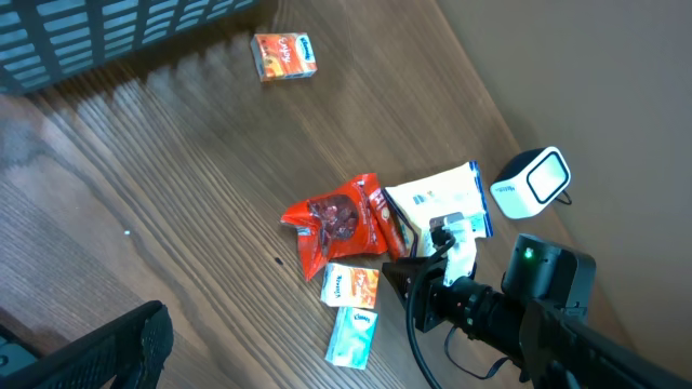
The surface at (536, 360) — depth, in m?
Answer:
0.087
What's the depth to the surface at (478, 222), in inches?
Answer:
23.2
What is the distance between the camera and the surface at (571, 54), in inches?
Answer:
22.5
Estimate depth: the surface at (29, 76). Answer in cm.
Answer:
27.3
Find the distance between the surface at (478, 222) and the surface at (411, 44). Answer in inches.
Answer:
12.6
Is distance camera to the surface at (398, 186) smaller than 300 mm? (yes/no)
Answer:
No
